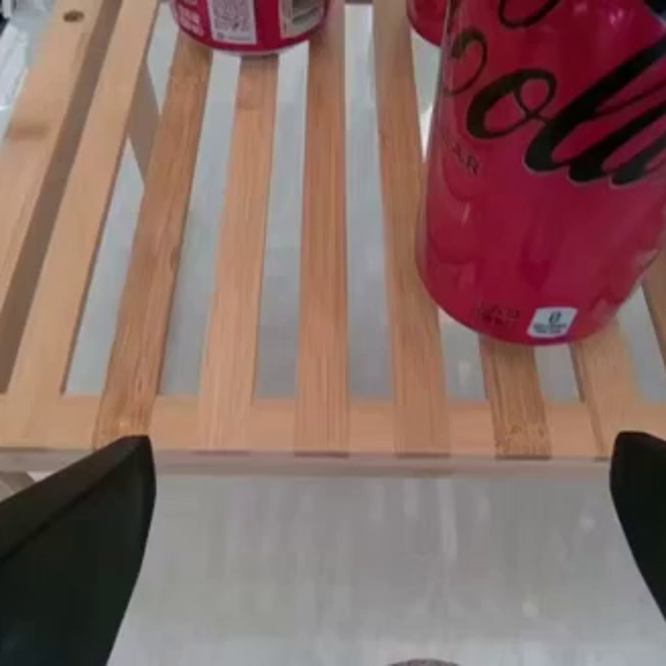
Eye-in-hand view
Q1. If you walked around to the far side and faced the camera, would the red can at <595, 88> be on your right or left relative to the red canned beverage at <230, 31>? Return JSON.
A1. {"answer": "left"}

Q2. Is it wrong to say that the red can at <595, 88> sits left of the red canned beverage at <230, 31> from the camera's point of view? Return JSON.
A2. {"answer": "yes"}

